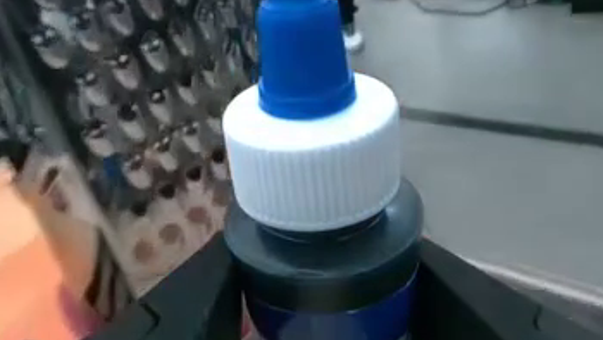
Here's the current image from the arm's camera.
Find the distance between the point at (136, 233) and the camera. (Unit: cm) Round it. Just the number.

21

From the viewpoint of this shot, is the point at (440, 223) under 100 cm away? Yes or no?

no

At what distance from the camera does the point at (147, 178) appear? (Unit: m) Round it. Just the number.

0.20

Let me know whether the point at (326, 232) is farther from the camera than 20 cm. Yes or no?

no

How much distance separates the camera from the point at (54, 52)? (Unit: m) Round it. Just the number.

0.17

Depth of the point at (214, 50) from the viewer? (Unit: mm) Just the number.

212

